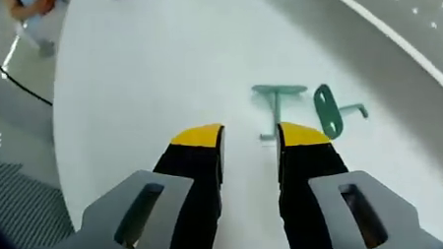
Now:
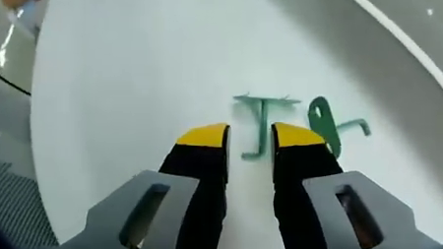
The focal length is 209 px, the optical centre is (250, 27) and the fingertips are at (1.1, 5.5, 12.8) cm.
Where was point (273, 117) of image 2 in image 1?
[285, 105]
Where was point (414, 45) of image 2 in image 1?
[413, 49]
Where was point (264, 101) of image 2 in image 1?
[277, 92]
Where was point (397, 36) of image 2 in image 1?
[395, 41]
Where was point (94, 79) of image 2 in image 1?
[119, 82]
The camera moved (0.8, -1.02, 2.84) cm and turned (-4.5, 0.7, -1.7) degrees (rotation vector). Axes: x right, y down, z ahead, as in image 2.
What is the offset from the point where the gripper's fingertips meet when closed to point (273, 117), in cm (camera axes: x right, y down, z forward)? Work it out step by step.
Match in image 1: (285, 105)
Lens distortion: small
With the camera's turn undone = (285, 105) rotated by (4.5, -0.7, 1.7) degrees = (279, 88)
Parallax in y = 88 - 117 = -29 px
Pixels from centre = 88 - 27 = 61 px
Depth = (focal length * move down - pixels from centre * move ahead) / parallax = (209 * (-1.02) - 61 * 2.84) / (-29) = (-213.18 - 173.24) / (-29) = -386.42 / (-29) = 13.3 cm
Right of the camera ≈ 1.6 cm
Down from the camera ≈ 6.2 cm
From the fingertips = (right, down, depth) - fingertips = (1.6, 6.2, 13.3) - (1.1, 5.5, 12.8) = (0.5, 0.7, 0.5) cm
Would the fingertips close on that exact spot? maybe
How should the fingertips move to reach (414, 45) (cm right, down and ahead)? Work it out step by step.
Match in image 1: (413, 49)
Lens distortion: too large to triangulate
Depth ≈ 16.7 cm
Right of the camera ≈ 17.1 cm
Down from the camera ≈ 1.9 cm
From the fingertips = (right, down, depth) - fingertips = (17.1, 1.9, 16.7) - (1.1, 5.5, 12.8) = (16.0, -3.6, 3.9) cm
Would the fingertips close on that exact spot? no
